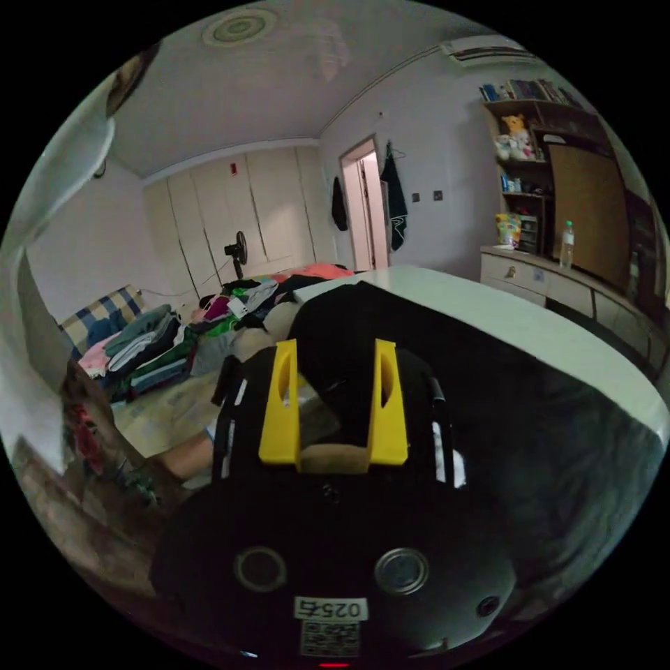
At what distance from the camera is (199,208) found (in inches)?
95.80

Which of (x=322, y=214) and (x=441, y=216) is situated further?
(x=322, y=214)

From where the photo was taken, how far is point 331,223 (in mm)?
3550

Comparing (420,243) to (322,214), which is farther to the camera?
(322,214)

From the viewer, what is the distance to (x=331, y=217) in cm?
345.0

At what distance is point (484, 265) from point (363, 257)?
110.81 inches

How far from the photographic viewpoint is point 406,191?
195.8 centimetres

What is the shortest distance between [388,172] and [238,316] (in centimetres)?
248.3

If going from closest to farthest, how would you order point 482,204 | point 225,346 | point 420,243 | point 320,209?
point 225,346, point 482,204, point 420,243, point 320,209

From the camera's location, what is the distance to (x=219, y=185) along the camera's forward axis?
241.4 centimetres

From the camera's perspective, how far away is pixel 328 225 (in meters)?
3.63

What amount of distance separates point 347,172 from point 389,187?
1.16 m

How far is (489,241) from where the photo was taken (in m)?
1.40

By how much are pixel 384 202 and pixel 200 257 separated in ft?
10.42

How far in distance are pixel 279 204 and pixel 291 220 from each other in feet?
1.24

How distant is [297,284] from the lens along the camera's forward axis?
1219mm

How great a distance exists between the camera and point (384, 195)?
2186mm

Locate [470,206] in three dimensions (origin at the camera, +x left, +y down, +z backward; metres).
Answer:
(-1.293, -1.329, -1.404)

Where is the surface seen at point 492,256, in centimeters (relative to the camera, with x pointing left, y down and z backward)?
(-102.9, -57.4, -100.5)

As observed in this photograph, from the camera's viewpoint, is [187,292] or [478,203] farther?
[187,292]

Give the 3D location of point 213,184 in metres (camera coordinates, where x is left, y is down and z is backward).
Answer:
(2.176, -2.736, -2.355)

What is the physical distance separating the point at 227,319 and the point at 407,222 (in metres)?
2.38

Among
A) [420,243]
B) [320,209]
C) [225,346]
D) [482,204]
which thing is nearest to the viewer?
[225,346]
